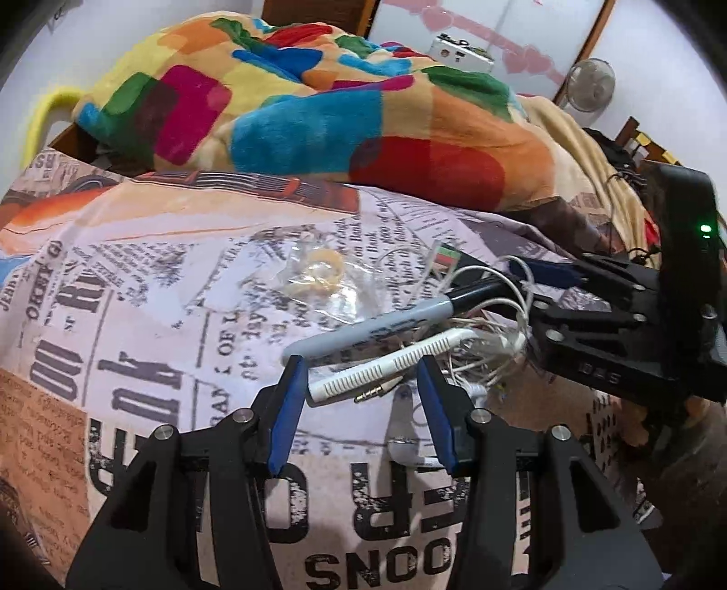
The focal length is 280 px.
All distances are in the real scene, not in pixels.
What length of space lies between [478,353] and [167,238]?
8.31 inches

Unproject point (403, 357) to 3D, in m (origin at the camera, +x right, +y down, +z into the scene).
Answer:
(0.019, 0.031, 0.132)

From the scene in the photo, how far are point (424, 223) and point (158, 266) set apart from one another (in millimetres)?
197

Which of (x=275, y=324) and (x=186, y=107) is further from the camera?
(x=186, y=107)

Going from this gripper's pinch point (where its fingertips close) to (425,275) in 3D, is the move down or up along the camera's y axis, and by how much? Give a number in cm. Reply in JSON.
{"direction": "up", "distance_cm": 4.7}

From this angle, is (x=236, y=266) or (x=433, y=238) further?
(x=433, y=238)

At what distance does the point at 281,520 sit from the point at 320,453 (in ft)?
0.13

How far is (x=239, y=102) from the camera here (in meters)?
0.29

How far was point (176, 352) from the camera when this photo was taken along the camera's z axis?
121mm

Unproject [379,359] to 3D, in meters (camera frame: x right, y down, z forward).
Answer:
(0.008, 0.032, 0.132)

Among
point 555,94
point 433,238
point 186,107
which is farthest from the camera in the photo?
point 555,94

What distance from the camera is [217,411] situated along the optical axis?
0.11 metres

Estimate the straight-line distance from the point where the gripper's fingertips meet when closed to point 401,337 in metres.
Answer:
0.03

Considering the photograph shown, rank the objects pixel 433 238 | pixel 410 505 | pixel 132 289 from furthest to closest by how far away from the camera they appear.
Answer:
pixel 433 238, pixel 132 289, pixel 410 505

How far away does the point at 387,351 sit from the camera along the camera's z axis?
14.6cm

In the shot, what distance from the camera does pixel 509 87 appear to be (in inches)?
12.06

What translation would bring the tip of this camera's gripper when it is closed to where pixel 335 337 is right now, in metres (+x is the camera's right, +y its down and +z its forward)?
(-0.013, -0.013, 0.003)

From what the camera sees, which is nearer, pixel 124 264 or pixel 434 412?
pixel 434 412

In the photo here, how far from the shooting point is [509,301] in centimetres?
13.1

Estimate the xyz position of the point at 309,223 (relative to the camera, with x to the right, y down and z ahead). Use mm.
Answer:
(-37, -48, 186)

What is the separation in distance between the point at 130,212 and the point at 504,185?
0.37m

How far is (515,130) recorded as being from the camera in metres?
0.27

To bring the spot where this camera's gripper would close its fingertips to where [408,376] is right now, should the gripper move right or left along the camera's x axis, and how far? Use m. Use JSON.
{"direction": "right", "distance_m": 0.024}

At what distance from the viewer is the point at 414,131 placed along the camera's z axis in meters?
0.25

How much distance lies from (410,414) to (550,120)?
58.3 centimetres

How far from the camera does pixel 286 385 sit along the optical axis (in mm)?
96

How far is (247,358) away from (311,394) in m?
0.04
